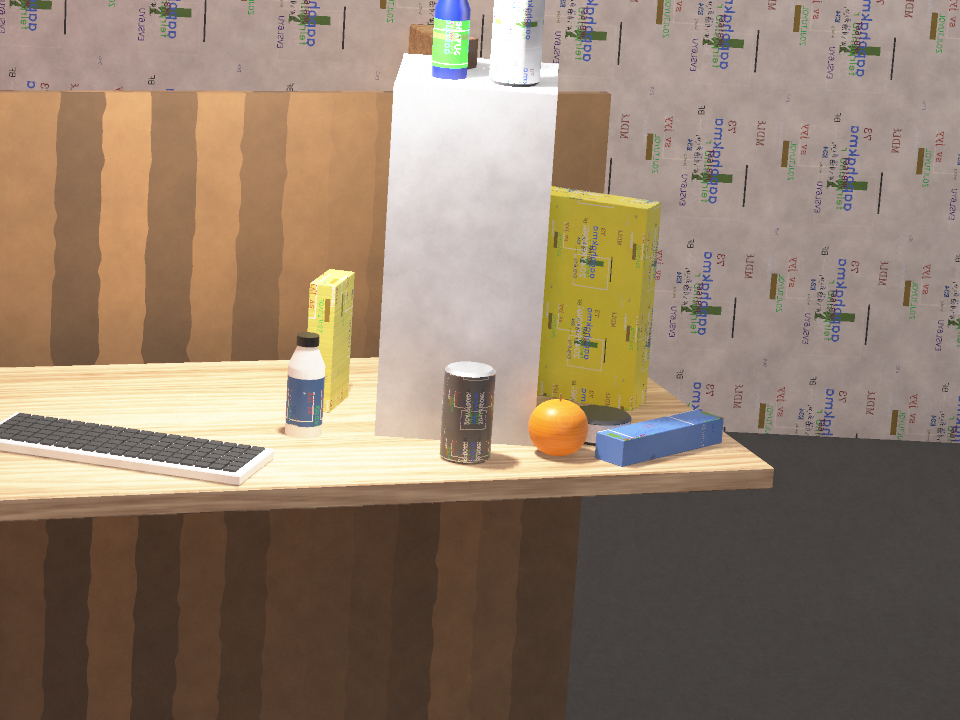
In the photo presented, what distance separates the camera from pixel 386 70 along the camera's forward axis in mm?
6642

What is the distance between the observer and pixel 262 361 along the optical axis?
14.579 ft

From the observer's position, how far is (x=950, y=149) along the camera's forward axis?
6.73 m

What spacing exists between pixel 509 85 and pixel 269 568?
98.1 centimetres

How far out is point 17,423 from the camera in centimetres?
401.4

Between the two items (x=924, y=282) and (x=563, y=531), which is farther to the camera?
(x=924, y=282)

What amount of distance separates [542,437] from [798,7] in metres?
2.80

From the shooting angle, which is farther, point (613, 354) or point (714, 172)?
point (714, 172)

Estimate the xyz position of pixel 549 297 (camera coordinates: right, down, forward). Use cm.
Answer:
(9.6, -8.7, 432.0)

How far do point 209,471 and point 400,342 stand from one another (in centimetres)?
35.3

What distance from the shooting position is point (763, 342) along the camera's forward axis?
22.405 ft

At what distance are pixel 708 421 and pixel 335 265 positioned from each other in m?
0.69

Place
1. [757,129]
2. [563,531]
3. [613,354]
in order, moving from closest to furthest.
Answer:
[613,354], [563,531], [757,129]

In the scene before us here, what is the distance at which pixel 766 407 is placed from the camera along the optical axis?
270.39 inches

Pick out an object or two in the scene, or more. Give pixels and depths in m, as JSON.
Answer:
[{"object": "box", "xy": [598, 298], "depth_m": 4.291}, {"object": "keyboard", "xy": [132, 449], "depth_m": 3.929}]

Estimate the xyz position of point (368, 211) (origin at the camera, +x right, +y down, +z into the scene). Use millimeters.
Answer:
(-163, -217, 4556)

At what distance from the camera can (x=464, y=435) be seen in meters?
4.00

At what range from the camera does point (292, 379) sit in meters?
4.07
